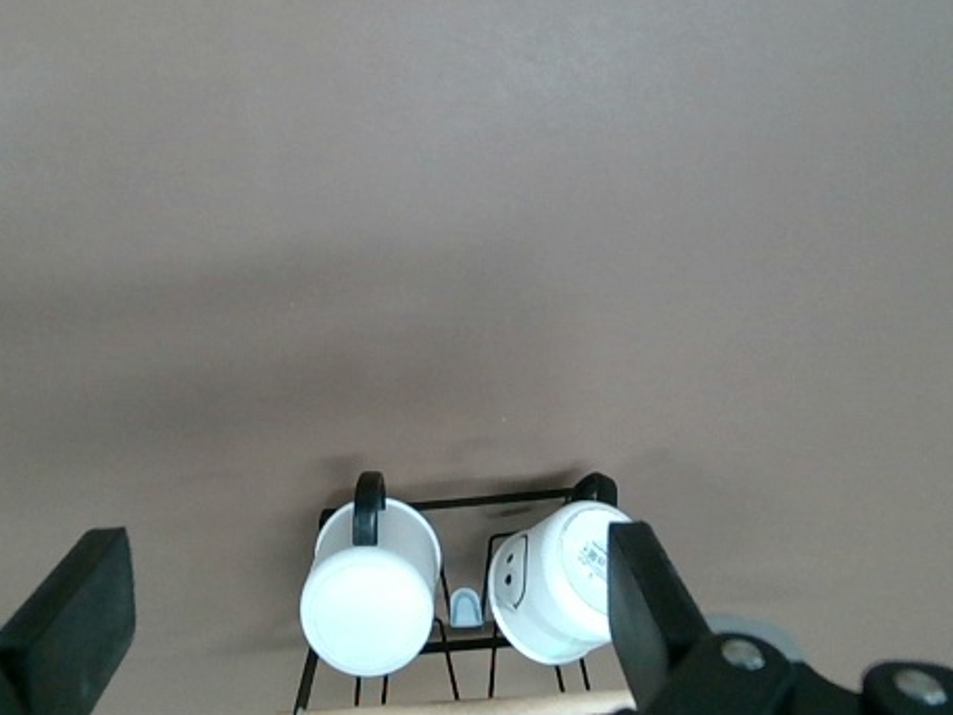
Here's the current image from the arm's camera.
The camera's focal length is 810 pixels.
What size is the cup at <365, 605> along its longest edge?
approximately 0.121 metres
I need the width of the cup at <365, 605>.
approximately 0.082 metres
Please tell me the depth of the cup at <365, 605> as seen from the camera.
approximately 0.527 metres
